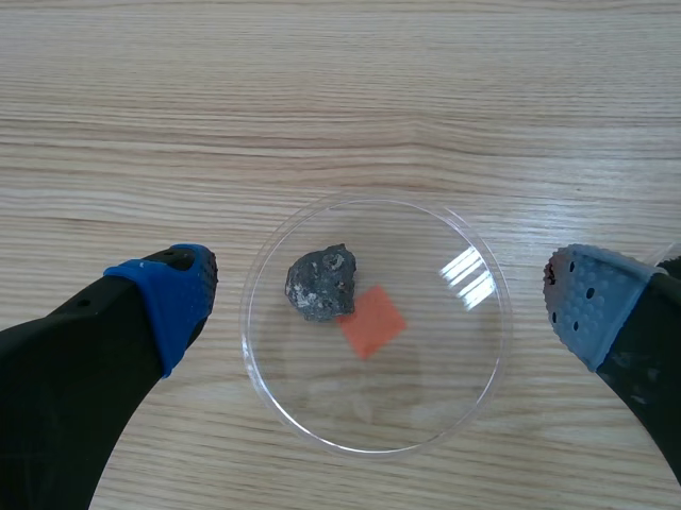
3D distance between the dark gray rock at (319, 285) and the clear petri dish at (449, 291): 4.7 centimeters
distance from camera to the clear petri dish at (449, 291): 15.3 centimeters
